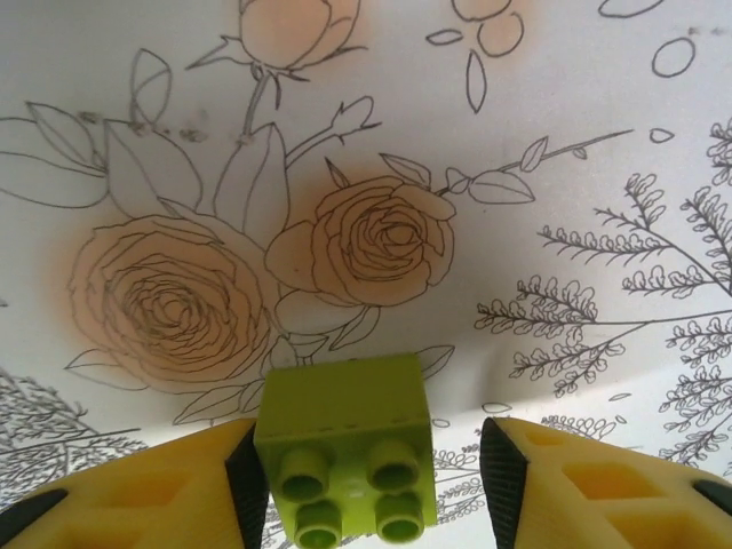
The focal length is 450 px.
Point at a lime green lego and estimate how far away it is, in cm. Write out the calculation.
Pixel: (344, 435)
Endpoints: (262, 463), (431, 445)
Apparent size = sqrt((431 - 262)^2 + (463 - 445)^2) = 170 px
Actual size ≈ 3.1 cm
Distance from the camera = focal length * actual size / apparent size = 450 * 3.1 / 170 = 8.2 cm
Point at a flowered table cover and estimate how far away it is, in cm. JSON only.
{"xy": [249, 188], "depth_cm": 7.5}
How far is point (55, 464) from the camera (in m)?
0.104
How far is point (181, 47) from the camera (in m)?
0.064
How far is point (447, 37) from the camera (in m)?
0.065
